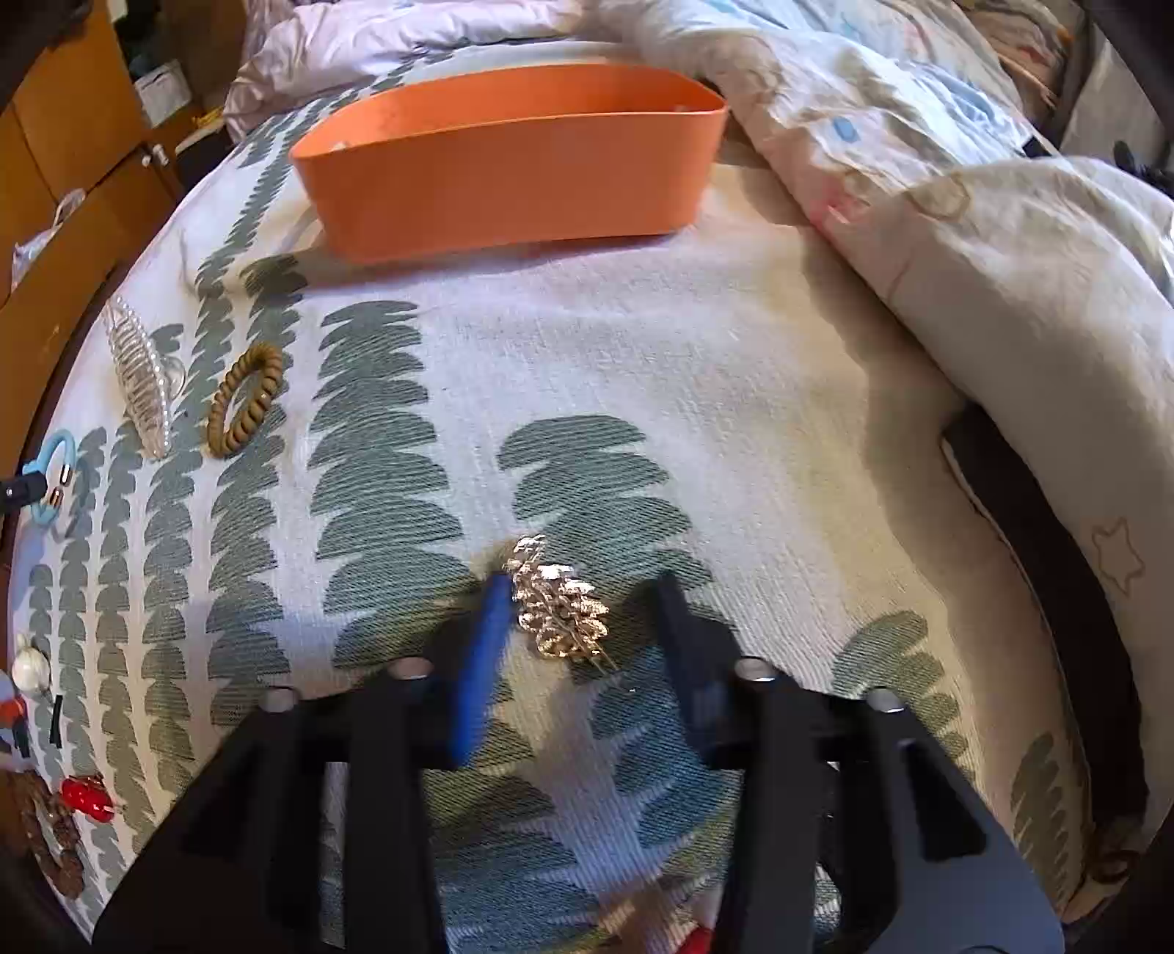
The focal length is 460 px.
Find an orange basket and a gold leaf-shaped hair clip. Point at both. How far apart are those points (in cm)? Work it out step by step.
Orange basket: pixel (505, 183), depth ≈ 15.4 cm
Gold leaf-shaped hair clip: pixel (561, 604), depth ≈ 11.8 cm
Offset across the image ≈ 15.3 cm
Depth offset = 15.4 − 11.8 = 3.6 cm
Total distance = √(offset across the image² + depth offset²) = √(15.3² + 3.6²) = 15.7 cm
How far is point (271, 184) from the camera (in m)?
0.31
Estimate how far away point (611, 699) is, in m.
0.11
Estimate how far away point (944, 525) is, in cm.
13.7
